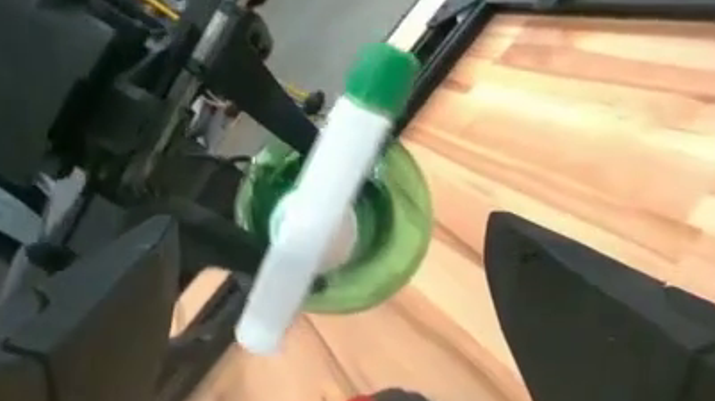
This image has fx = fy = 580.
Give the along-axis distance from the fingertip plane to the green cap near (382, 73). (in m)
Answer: 0.035
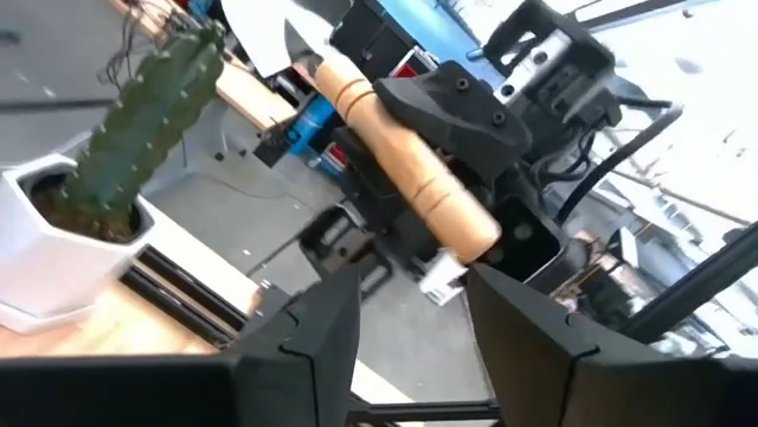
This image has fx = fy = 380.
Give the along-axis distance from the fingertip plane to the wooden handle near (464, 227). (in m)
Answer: 0.018
